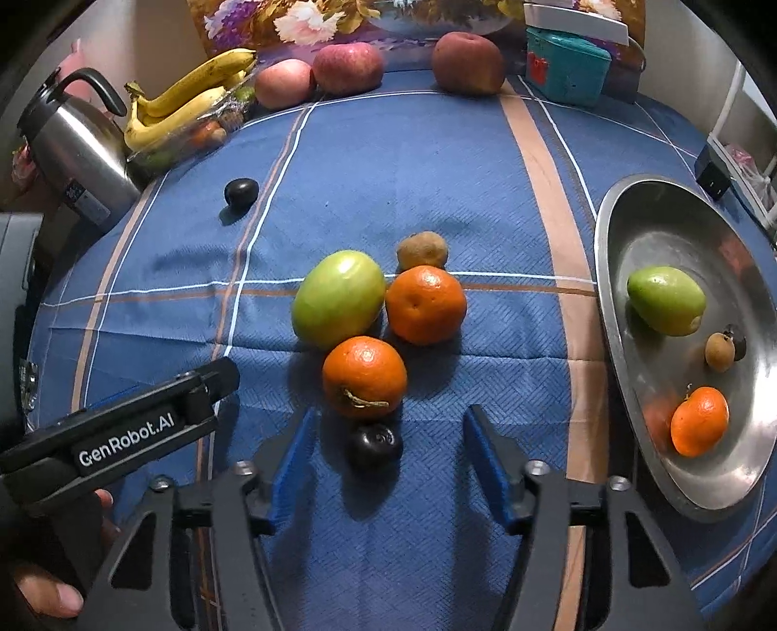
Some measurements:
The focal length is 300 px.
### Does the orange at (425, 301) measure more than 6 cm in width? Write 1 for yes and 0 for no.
0

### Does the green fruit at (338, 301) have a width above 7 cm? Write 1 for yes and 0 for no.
0

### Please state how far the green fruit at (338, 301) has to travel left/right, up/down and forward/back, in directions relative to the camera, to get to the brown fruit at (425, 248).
Right by 4.0 cm; up by 2.8 cm; forward by 1.7 cm

